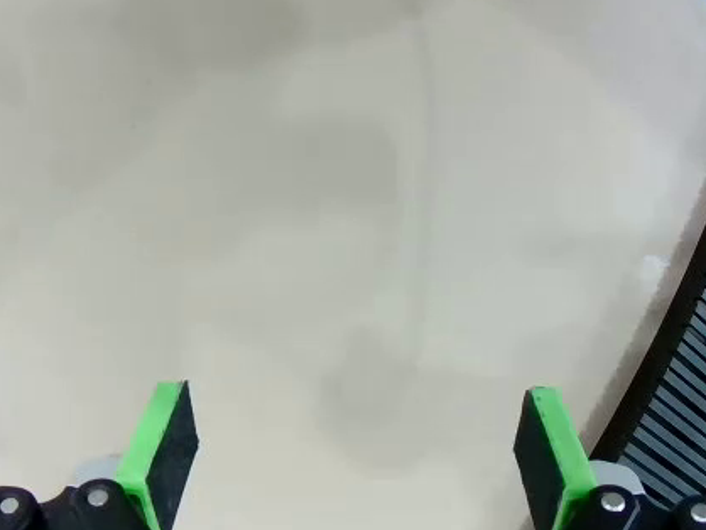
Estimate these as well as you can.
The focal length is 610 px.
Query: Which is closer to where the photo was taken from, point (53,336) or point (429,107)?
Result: point (53,336)
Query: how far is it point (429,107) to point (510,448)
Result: 16.9 cm
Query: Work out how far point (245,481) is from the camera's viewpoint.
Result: 25.3 cm
